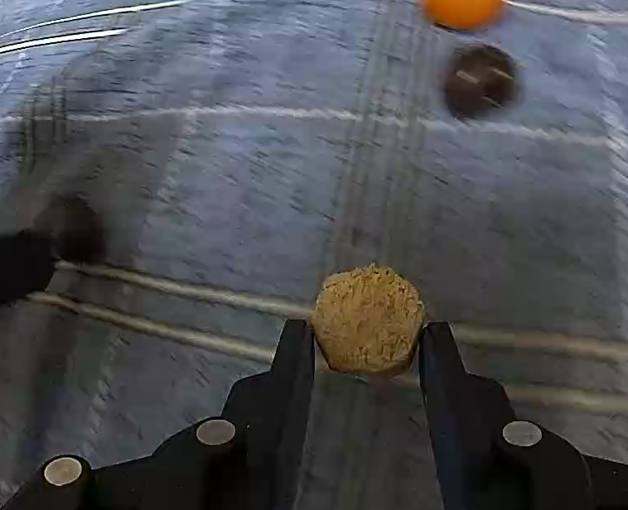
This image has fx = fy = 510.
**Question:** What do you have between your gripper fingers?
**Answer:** A tan, rough-textured chunk.

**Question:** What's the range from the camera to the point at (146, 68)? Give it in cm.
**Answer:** 20.2

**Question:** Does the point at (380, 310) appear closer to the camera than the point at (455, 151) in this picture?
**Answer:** yes

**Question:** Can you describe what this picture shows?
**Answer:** Your black gripper has a tan, crumbly-looking chunk between its fingers above a bluish-grey striped cloth, with dark roundish objects and part of an orange object also in view.

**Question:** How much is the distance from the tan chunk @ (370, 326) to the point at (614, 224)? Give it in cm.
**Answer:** 8.2

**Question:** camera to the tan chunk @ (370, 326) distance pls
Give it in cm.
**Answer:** 11.6

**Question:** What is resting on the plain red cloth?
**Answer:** The cloth is bluish-grey with stripes, not plain red.

